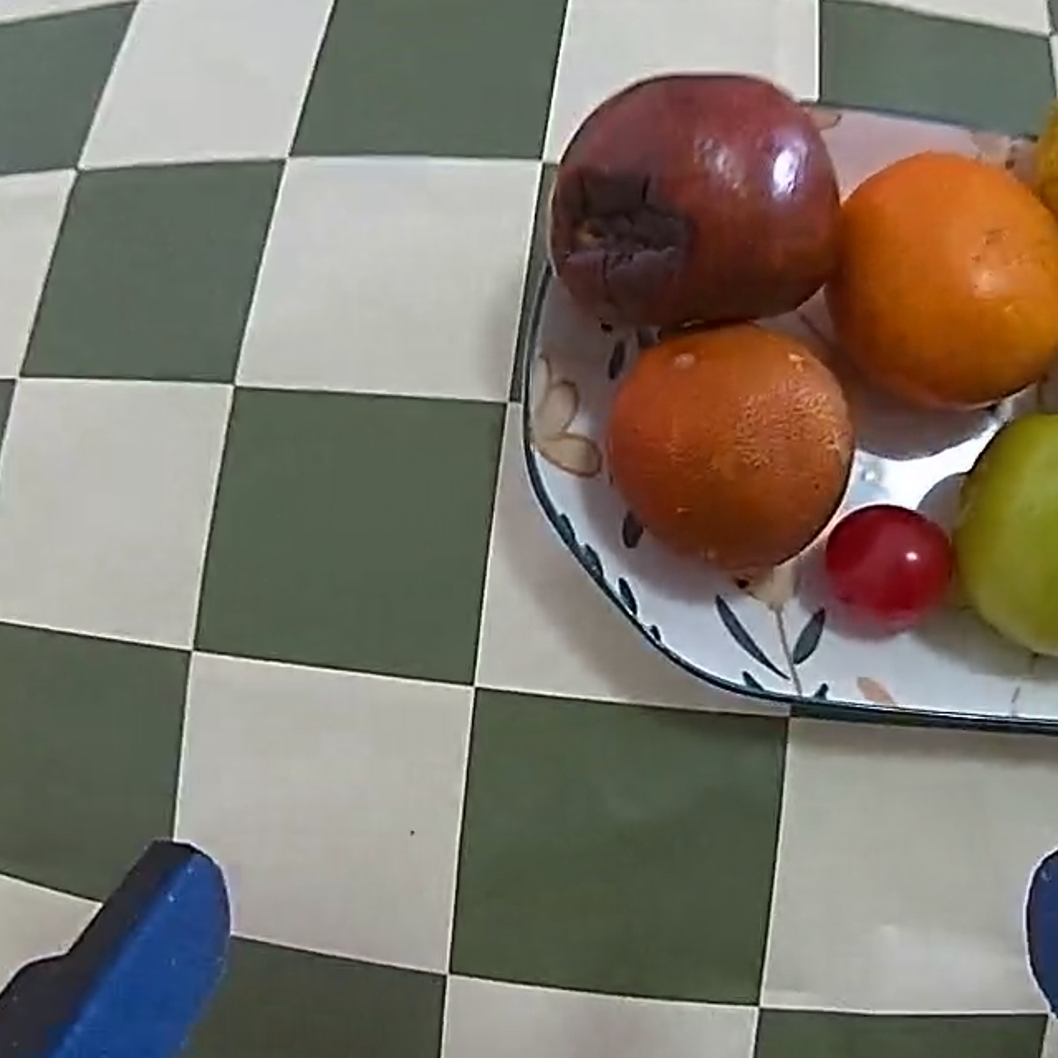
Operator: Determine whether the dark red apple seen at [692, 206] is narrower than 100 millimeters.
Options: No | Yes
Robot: Yes
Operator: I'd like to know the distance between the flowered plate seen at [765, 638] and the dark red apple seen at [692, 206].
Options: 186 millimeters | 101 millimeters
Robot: 101 millimeters
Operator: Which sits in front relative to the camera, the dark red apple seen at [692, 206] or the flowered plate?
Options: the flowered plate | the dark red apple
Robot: the dark red apple
